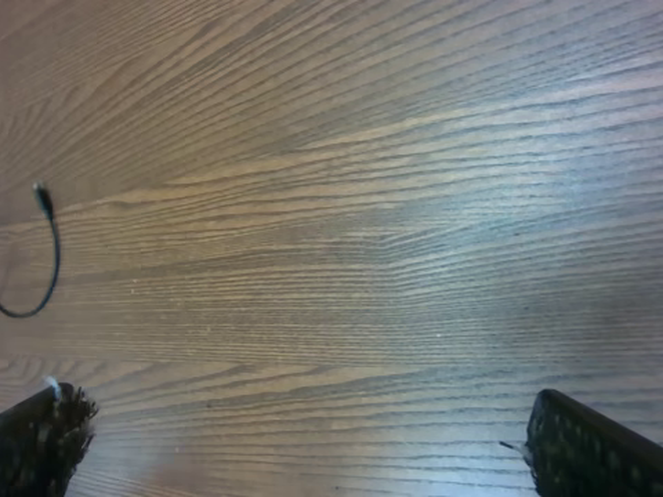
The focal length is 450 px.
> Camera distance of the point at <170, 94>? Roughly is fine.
384 mm
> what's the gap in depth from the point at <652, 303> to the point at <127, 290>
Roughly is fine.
183 mm
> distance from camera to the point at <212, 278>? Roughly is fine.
376 mm
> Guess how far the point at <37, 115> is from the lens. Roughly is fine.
473 mm
